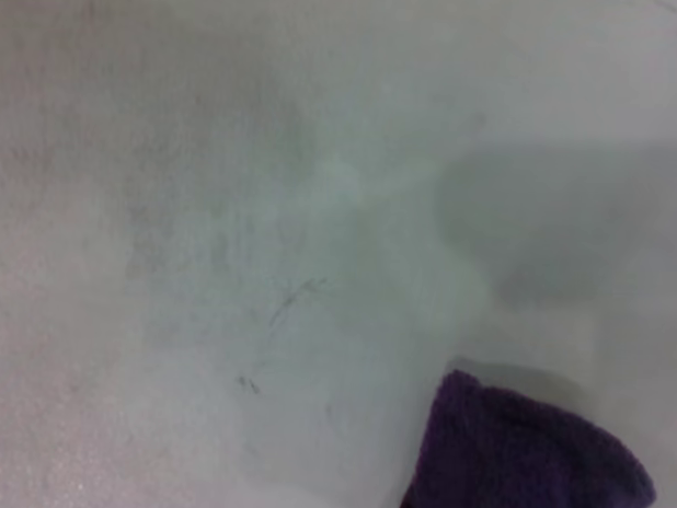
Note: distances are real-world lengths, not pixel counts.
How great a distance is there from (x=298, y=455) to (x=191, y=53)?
13.3 centimetres

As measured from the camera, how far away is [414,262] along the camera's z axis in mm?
216

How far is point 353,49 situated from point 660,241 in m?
0.12

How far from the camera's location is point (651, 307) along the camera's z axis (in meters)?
0.22

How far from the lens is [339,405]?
0.21 metres

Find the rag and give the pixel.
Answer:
(521, 457)

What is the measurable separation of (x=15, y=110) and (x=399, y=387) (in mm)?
147

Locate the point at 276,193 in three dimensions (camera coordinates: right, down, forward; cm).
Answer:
(-2.0, -2.0, 21.4)

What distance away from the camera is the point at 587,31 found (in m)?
0.24

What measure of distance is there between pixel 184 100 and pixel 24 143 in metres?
0.05

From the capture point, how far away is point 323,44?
0.22m

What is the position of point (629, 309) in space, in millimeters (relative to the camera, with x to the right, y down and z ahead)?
(97, 19, 223)

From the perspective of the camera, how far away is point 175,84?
0.21m

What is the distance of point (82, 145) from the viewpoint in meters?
0.21

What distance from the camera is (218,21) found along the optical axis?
22.0 centimetres
